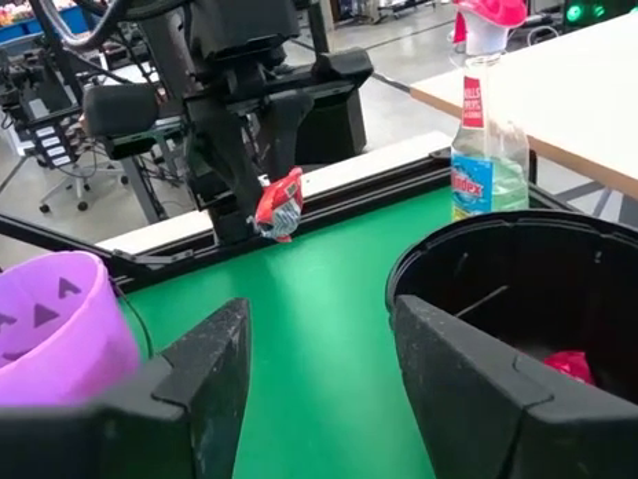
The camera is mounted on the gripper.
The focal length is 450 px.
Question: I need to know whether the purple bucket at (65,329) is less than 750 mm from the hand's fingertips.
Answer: yes

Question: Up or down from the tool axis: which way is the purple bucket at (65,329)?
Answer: Go down.

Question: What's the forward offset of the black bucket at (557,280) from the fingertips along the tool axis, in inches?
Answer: Approx. 8.4 in.

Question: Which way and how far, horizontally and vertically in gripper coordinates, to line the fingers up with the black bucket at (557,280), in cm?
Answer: It's 20.1 cm right and 8.9 cm down.

